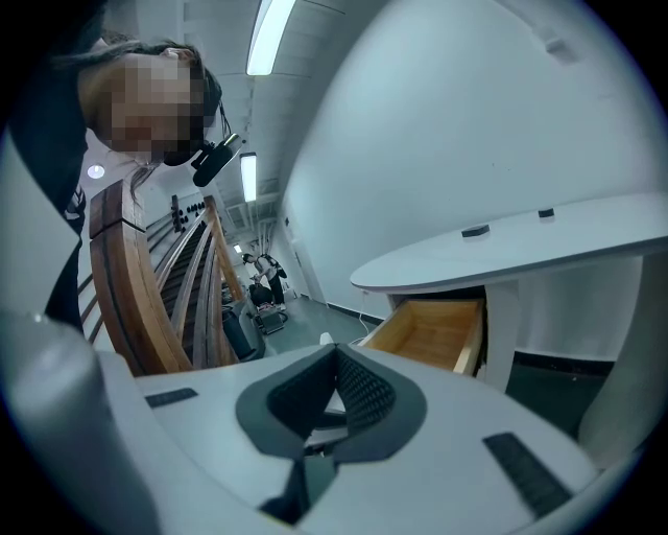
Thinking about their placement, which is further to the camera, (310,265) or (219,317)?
(310,265)

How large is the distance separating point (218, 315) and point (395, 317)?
5.212ft

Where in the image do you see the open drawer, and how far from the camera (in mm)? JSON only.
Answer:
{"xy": [433, 329], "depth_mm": 419}

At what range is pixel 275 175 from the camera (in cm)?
266.1

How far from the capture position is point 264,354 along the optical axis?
5.758ft

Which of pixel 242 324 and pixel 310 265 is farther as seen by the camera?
pixel 310 265

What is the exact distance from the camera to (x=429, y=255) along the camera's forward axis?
1.231 feet

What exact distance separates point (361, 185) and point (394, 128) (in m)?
0.47

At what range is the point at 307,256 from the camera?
9.162 ft

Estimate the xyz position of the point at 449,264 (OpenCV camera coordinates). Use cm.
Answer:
(20.2, -0.3, 25.3)

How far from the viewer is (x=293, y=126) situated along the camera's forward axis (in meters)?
1.62

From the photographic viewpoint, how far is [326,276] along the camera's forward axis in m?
2.37

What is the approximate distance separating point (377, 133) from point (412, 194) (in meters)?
0.47

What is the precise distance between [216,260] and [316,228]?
4.959ft

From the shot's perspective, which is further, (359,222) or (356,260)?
(356,260)

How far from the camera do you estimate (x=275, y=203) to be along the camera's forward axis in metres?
3.45

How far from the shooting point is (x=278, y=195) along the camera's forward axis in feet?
10.13

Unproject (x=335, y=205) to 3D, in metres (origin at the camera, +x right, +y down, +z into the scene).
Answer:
(-0.022, -0.610, 1.523)
